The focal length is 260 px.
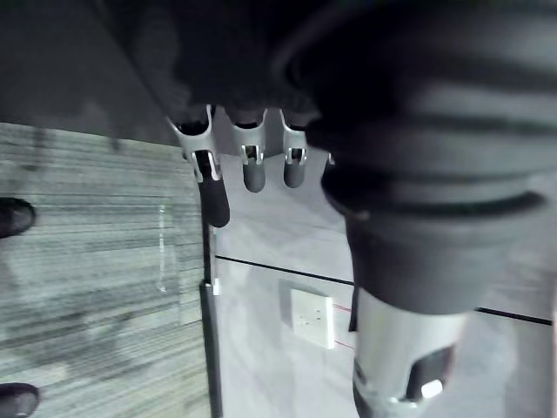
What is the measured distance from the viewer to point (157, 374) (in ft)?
1.931

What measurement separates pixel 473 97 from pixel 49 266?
0.616 metres

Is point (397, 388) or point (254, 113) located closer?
point (397, 388)

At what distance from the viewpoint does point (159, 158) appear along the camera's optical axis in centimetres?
57.6

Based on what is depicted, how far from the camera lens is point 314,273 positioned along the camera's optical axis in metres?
0.446

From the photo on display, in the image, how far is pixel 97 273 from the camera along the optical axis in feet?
1.661

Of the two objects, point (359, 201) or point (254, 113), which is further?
point (254, 113)

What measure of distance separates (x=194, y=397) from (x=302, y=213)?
54.9cm

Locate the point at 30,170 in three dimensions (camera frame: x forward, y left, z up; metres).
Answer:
(0.436, 0.427, 0.081)

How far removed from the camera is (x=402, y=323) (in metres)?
0.077

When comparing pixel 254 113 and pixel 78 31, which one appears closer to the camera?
pixel 254 113

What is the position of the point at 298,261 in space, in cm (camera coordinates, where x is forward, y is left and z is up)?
(47.0, -2.4, -7.8)

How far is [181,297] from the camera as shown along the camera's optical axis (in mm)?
617

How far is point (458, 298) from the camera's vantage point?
66mm

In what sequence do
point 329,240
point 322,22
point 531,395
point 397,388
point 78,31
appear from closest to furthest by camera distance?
point 322,22
point 397,388
point 78,31
point 531,395
point 329,240

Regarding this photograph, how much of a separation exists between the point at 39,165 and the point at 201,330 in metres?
0.472

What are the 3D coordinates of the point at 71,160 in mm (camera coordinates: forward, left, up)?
(473, 386, 104)

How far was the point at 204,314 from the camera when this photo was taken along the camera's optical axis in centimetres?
66.3

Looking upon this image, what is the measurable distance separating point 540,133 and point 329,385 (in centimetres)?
49.7

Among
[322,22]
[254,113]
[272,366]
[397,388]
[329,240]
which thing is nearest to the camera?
[322,22]

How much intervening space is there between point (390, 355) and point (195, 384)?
2.347ft

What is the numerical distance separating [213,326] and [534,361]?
0.608m

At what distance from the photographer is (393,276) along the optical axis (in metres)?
0.072
